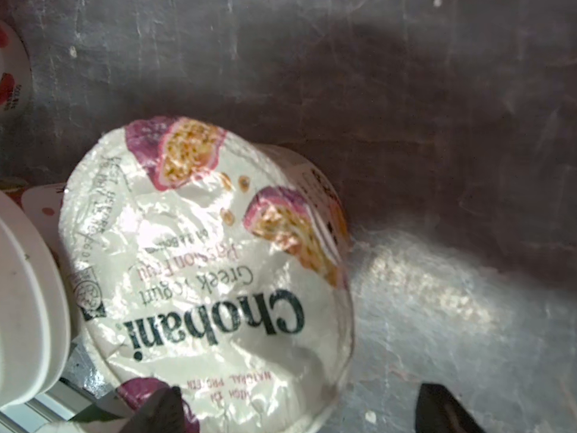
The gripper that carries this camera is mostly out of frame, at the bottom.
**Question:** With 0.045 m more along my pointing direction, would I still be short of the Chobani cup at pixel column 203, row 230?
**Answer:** no

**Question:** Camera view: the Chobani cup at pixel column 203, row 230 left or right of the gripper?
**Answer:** left

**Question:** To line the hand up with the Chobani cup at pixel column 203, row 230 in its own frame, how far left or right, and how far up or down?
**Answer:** left 0.025 m, up 0.029 m

